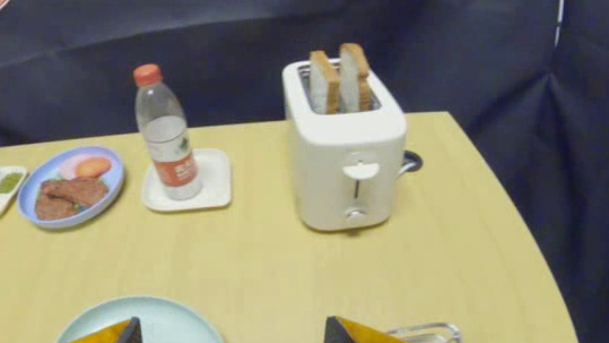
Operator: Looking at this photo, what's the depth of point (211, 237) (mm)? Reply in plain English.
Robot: Looking through the camera, point (211, 237) is about 468 mm away.
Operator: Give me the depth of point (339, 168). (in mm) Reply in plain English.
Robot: Point (339, 168) has a depth from the camera of 391 mm.
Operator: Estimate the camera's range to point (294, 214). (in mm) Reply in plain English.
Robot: Relative to the camera, point (294, 214) sits at a depth of 501 mm.
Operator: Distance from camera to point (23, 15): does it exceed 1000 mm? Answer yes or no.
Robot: No.
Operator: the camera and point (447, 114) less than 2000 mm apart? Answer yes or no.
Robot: Yes.
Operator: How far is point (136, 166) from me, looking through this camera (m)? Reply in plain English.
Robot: Point (136, 166) is at a depth of 0.589 m.
